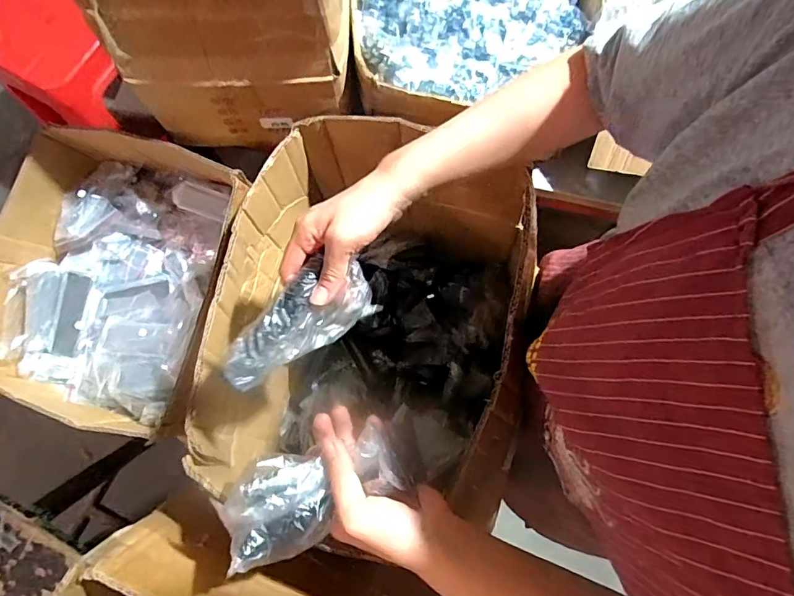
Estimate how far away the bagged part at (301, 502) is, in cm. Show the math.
Endpoints: (226, 530), (402, 464)
True size ~ 15.1 cm
Size in the image = sqrt((402 - 226)**2 + (530 - 464)**2) = 188 px
Focal length ~ 450 px
Distance from the camera = focal length * true size / size in the image = 450 * 15.1 / 188 = 36.1 cm
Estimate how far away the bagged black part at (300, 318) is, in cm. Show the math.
Endpoints: (222, 373), (363, 273)
True size ~ 15.8 cm
Size in the image = sqrt((363 - 222)**2 + (373 - 273)**2) = 173 px
Distance from the camera = focal length * true size / size in the image = 450 * 15.8 / 173 = 41.1 cm
